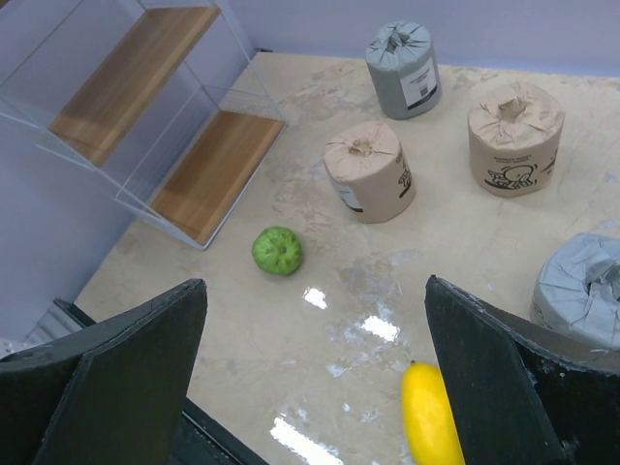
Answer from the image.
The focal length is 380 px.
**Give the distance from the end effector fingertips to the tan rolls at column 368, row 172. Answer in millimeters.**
Roughly 365 millimeters

